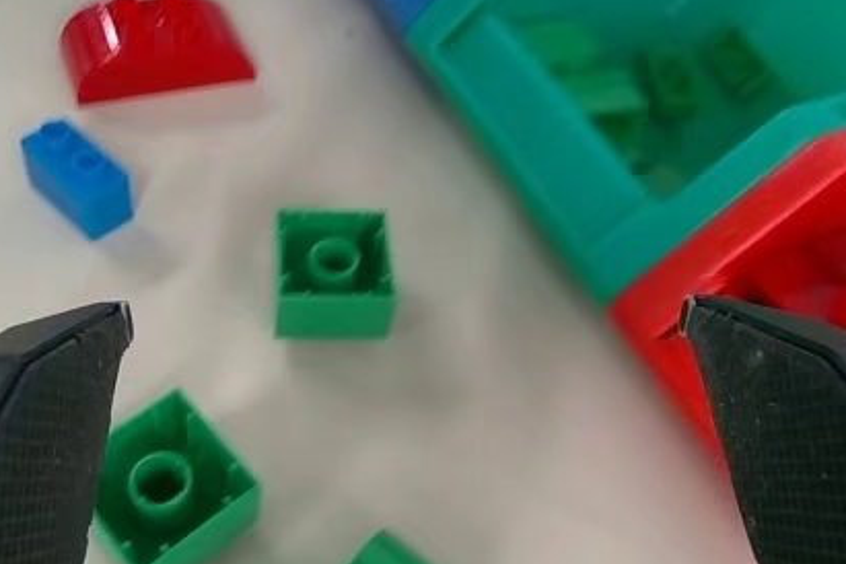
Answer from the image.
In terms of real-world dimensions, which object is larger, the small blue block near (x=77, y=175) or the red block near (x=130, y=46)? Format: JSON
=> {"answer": "red block"}
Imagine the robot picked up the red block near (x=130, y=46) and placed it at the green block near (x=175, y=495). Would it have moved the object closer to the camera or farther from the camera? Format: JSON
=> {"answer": "closer"}
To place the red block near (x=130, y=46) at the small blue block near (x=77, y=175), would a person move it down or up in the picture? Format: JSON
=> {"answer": "down"}
